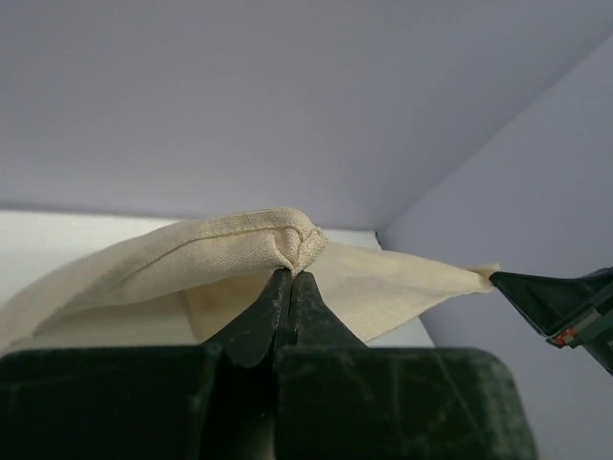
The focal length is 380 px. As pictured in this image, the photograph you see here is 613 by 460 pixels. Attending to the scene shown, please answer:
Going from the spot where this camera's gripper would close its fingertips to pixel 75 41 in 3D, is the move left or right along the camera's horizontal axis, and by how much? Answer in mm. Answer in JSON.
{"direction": "left", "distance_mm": 249}

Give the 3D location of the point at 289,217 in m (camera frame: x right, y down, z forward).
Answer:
(-0.008, -0.008, 0.156)

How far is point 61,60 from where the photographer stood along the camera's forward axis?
41.5 centimetres

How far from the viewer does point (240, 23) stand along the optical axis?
0.45m

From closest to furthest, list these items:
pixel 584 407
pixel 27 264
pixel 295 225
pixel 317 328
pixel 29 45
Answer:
pixel 317 328, pixel 295 225, pixel 29 45, pixel 27 264, pixel 584 407

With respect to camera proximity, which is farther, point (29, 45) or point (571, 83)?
point (571, 83)

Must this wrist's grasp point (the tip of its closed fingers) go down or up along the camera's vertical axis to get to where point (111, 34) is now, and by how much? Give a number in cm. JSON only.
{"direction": "up", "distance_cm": 23.8}

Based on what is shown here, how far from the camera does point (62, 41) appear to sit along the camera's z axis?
0.40m

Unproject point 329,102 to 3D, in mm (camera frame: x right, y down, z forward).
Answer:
(34, -219, 614)

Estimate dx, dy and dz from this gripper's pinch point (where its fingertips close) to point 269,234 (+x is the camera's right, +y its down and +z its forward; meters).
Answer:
(-0.011, -0.017, 0.006)

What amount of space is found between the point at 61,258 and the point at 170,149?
225 millimetres

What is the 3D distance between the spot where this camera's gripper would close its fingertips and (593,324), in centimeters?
36.5

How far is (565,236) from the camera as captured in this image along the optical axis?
30.90 inches

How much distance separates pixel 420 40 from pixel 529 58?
0.909 feet

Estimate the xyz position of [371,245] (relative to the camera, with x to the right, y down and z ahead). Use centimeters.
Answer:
(17.4, 2.9, 105.5)

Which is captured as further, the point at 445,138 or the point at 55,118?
the point at 445,138

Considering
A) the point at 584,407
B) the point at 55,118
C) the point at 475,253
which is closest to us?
the point at 55,118

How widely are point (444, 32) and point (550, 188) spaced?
44.6 centimetres

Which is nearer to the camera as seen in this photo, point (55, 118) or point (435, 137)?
point (55, 118)

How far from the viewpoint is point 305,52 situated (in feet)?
1.70

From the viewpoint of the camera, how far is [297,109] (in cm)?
60.3

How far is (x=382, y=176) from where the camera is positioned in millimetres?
871

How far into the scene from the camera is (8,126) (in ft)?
1.49

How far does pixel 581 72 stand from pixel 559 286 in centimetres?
61.7

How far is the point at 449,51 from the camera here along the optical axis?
61.1 centimetres

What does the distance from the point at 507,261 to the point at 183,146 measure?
74.5 cm

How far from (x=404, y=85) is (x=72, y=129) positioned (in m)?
0.52
